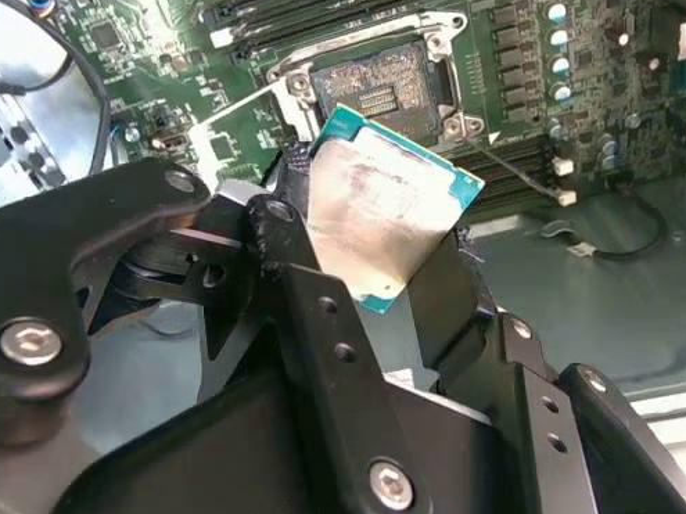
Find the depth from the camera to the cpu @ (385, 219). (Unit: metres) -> Approximately 0.146 m
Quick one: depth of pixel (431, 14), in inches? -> Approximately 10.3 in
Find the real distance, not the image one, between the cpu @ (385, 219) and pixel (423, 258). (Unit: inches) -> Approximately 0.7 in
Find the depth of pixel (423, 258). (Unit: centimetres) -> Approximately 15.4 cm
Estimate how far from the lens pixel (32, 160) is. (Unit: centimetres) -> Approximately 31.9 cm
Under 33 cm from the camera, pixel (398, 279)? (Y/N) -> Y
